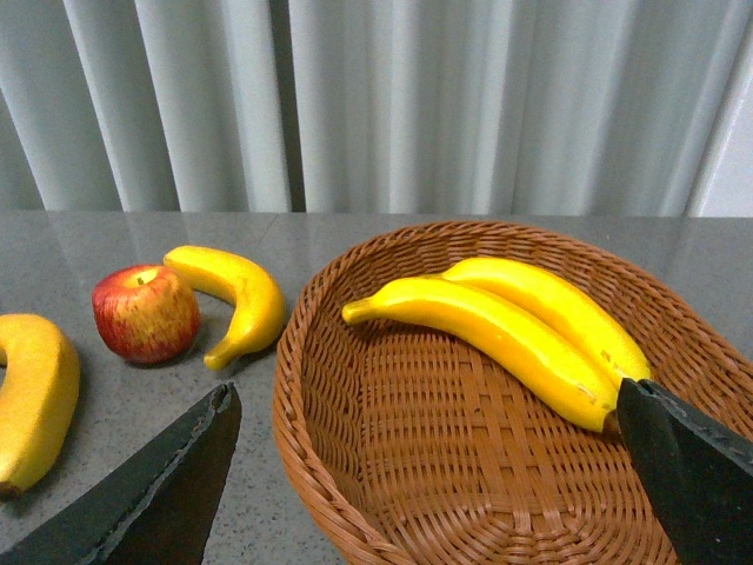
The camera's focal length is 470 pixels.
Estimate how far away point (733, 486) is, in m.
0.071
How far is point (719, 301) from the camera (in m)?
0.440
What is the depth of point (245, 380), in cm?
34.2
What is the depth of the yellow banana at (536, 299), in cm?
36.6
